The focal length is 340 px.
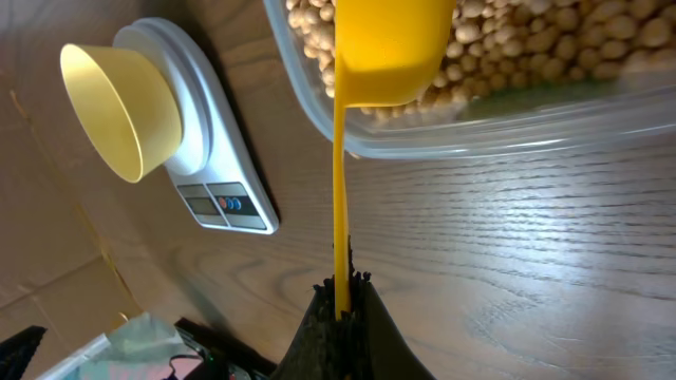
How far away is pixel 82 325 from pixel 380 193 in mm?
1056

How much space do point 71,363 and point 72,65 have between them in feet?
3.186

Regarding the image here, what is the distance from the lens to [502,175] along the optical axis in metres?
0.187

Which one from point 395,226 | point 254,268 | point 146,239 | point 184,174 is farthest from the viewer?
point 146,239

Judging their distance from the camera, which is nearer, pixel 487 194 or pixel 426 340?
pixel 487 194

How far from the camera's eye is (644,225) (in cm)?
15.6

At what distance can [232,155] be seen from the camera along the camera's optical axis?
30.1cm

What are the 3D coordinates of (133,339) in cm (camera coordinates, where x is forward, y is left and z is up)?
(101.6, 60.1, -45.2)

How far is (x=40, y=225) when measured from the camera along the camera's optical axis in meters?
0.858

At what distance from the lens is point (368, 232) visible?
10.67 inches

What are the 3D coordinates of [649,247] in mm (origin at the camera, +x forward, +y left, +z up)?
(159, -147, -28)

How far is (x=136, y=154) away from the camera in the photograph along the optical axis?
0.335 m

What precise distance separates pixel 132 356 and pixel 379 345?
1.226 m

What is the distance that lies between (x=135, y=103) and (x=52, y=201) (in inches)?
33.62

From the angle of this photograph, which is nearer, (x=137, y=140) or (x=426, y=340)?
(x=137, y=140)

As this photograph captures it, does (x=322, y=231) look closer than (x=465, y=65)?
No

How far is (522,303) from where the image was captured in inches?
8.38

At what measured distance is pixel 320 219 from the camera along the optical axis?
30.1cm

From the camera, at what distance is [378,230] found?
0.263 metres

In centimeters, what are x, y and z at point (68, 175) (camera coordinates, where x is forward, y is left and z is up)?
(84.8, 66.6, 3.1)

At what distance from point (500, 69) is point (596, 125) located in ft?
0.156

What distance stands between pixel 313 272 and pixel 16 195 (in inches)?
35.26

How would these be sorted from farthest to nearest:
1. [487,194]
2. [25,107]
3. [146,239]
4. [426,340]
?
1. [25,107]
2. [146,239]
3. [426,340]
4. [487,194]
